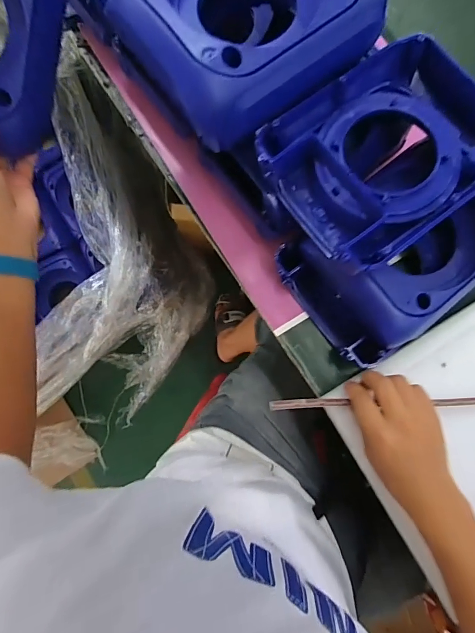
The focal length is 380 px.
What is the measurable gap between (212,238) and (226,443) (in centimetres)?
29.7

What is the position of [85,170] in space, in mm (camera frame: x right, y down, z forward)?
(-408, -399, 1065)

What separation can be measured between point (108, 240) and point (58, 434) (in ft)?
2.056

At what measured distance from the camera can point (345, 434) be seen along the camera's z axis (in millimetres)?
424

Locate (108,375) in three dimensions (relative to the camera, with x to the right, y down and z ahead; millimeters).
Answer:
(-410, 192, 1260)

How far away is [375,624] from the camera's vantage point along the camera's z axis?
1107mm

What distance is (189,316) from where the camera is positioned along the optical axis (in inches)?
45.59

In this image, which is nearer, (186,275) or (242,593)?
(242,593)

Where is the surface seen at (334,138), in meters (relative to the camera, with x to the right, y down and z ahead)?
(0.102, -0.184, 0.380)

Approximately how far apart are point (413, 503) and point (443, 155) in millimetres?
346

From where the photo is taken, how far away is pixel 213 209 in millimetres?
517

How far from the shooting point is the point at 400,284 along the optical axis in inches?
15.66

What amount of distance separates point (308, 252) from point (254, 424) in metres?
0.313

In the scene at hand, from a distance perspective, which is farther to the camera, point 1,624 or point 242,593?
point 242,593

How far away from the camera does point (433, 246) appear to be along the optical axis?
44.7 centimetres

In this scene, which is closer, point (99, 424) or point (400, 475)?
point (400, 475)

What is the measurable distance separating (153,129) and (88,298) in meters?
0.562

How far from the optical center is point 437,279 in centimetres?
41.2

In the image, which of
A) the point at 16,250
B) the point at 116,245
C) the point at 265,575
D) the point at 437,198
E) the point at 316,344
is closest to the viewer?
the point at 265,575

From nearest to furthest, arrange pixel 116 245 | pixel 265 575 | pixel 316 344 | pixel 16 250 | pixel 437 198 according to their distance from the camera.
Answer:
pixel 265 575
pixel 437 198
pixel 16 250
pixel 316 344
pixel 116 245

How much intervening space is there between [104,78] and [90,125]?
604 millimetres

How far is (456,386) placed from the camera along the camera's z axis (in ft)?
1.904

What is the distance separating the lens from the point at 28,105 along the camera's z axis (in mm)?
421
